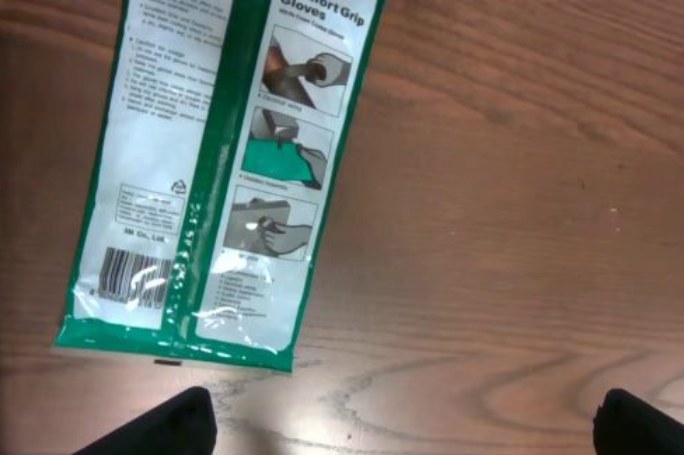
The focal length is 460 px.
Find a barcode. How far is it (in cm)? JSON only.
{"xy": [135, 273], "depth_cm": 26.6}
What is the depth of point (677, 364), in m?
0.437
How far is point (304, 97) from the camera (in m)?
0.275
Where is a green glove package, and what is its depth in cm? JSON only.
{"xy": [234, 88], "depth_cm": 26.2}
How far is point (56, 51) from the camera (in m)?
0.247
